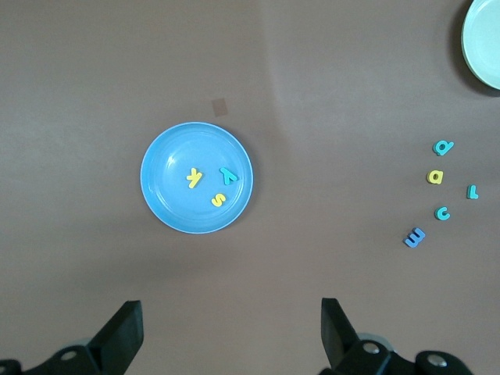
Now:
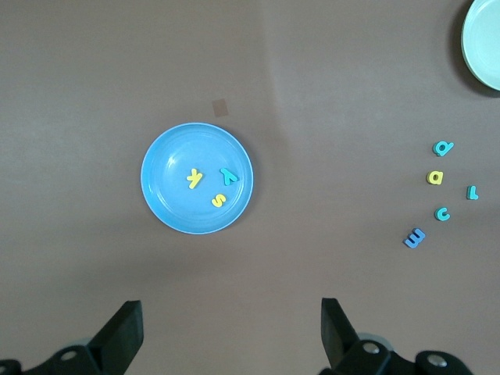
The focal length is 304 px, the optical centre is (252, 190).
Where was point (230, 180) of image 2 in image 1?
[230, 180]
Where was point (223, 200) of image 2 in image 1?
[223, 199]
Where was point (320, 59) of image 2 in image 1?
[320, 58]
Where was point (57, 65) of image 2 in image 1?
[56, 64]
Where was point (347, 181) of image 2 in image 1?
[347, 181]
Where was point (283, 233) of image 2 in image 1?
[283, 232]
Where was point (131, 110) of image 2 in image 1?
[131, 109]
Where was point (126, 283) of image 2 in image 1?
[125, 283]
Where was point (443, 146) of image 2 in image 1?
[443, 145]
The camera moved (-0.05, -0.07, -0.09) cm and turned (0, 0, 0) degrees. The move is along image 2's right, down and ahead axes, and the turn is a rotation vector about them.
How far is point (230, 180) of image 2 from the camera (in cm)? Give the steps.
Same point in image 1: (230, 180)
Lens distortion: small
Without the rotation = (230, 180) rotated by (0, 0, 0) degrees = (230, 180)
Shift in x = 230 − 230 = 0 px, too small to triangulate
Depth ≈ 55.0 cm
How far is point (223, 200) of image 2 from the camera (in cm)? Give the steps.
Same point in image 1: (223, 199)
Lens distortion: small
Without the rotation = (223, 199) rotated by (0, 0, 0) degrees = (223, 199)
Shift in y = 199 − 200 = -1 px, too small to triangulate
Depth ≈ 55.5 cm
